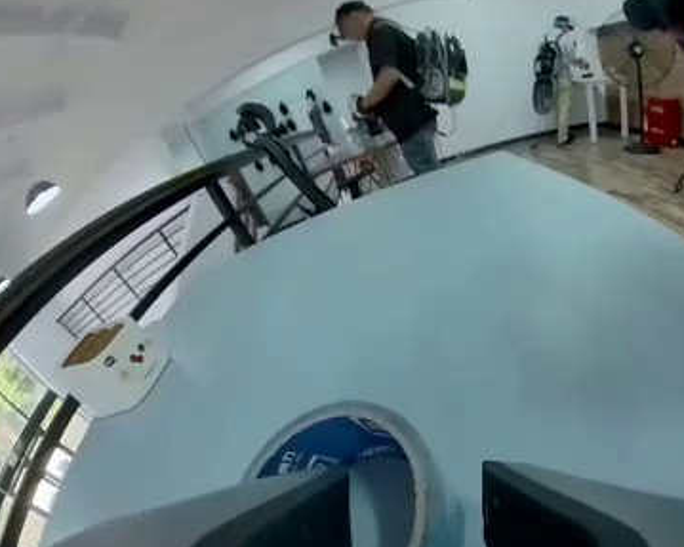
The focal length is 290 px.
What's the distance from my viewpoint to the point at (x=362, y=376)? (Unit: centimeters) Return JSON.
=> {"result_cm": 20.3}
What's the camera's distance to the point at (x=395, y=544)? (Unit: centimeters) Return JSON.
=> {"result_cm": 9.5}
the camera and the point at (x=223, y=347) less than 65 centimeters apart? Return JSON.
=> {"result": true}
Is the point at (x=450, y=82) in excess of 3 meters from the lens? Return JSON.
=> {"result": false}
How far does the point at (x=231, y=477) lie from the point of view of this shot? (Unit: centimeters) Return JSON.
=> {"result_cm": 18.2}
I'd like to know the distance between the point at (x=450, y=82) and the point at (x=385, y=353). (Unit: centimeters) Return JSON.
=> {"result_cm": 169.9}
